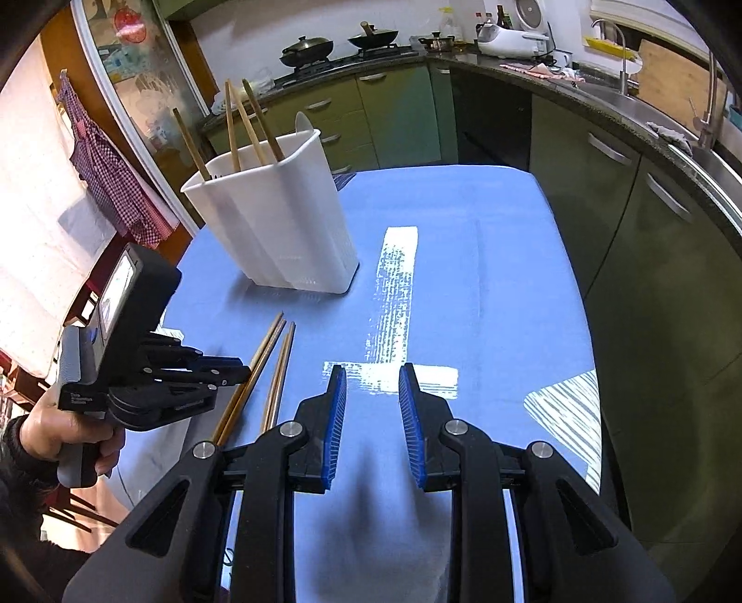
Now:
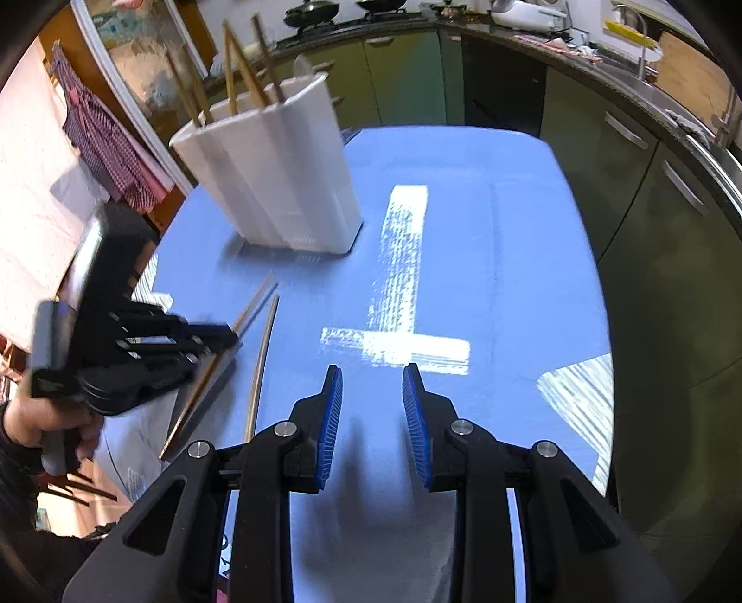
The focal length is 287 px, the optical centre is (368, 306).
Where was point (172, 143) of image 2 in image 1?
[182, 189]
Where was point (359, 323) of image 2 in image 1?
[357, 356]
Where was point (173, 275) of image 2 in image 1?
[184, 313]
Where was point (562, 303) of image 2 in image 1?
[546, 326]
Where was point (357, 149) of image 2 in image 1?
[351, 193]
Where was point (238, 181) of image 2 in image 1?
[244, 228]
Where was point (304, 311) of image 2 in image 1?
[307, 346]
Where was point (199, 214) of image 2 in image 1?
[206, 255]
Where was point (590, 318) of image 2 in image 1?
[573, 338]
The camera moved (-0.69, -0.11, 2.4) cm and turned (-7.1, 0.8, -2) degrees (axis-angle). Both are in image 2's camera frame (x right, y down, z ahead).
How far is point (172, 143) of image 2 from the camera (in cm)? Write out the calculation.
Match in image 1: (182, 189)
Lens distortion: too large to triangulate
Depth ≈ 17.3 cm
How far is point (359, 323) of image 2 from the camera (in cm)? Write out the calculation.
Match in image 1: (357, 356)
Lens distortion: small
With the camera's turn undone = (357, 356) rotated by (7.1, -0.8, 2) degrees = (352, 320)
Disparity in x = 352 − 359 = -7 px, too small to triangulate
Depth ≈ 23.4 cm
